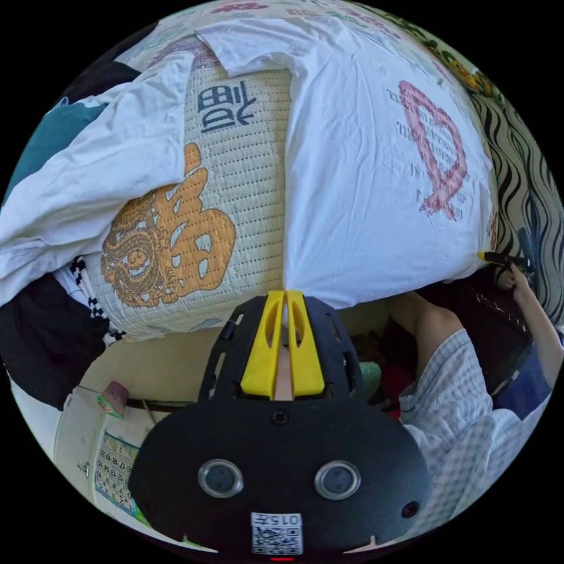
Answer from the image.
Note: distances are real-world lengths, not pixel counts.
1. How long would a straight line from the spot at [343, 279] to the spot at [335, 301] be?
1.3 inches
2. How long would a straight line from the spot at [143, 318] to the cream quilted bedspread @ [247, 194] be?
7.9 inches
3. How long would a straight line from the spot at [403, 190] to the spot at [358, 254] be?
4.7 inches
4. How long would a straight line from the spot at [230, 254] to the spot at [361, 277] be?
6.6 inches
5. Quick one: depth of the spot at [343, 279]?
8.0 inches
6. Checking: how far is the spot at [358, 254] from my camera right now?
7.6 inches
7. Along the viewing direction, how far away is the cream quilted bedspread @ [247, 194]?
5.8 inches
